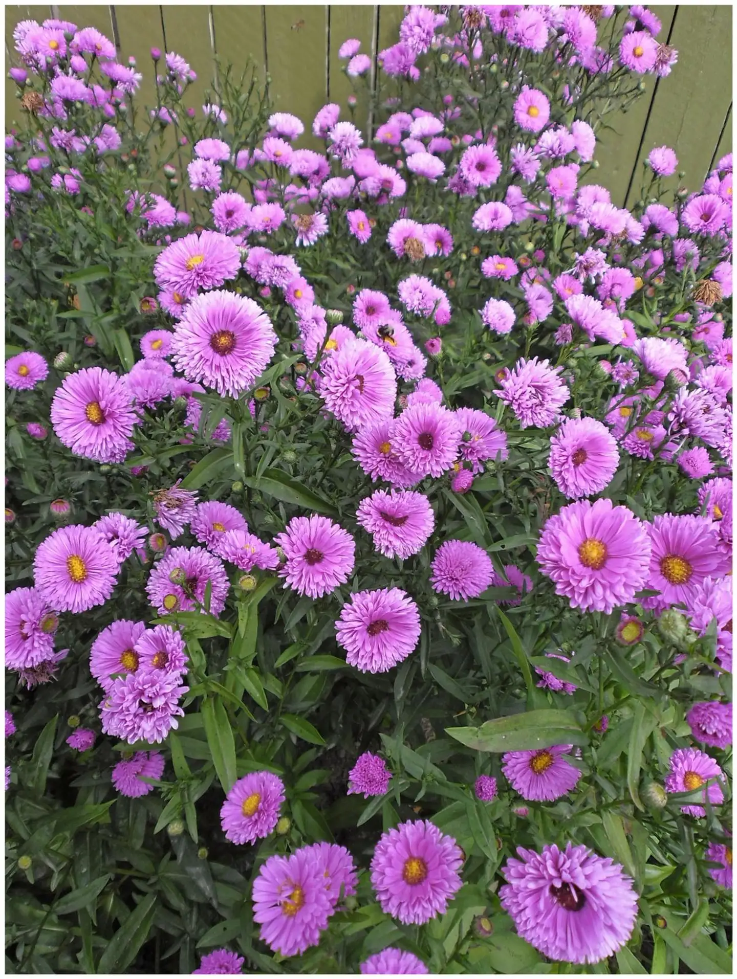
Prompt: Find the true width of the green leaf located at x=522, y=731. Measure in cm.
Response: 1.2 cm

Prompt: how long the green leaf located at x=522, y=731 is, in cm?
Response: 4.6 cm

Prompt: Hey, how wide's the purple aster flower located at x=569, y=903, in cm?
Response: 4.4 cm

Prompt: How much distance separates the camera from the purple aster flower located at x=569, y=903, in cm?
Response: 22.2 cm

